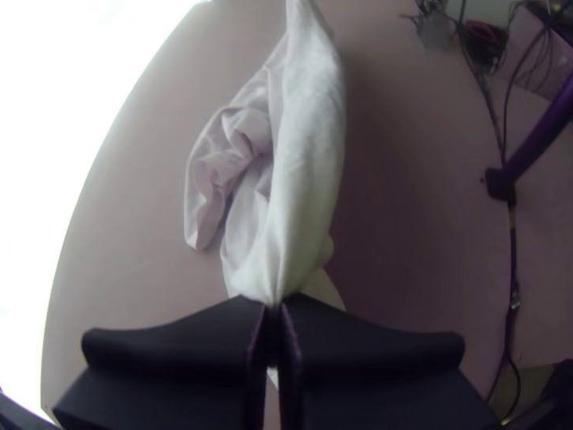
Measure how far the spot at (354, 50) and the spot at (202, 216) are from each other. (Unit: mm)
Around 411 millimeters.

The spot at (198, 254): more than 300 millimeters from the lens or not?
Yes.

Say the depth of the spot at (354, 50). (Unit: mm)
Around 448 millimeters.

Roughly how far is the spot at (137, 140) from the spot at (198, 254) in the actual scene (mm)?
Around 286 millimeters.

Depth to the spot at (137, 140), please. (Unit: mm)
Around 467 millimeters.

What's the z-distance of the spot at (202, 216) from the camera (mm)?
Around 374 millimeters.

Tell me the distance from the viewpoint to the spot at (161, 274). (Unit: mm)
Around 355 millimeters.

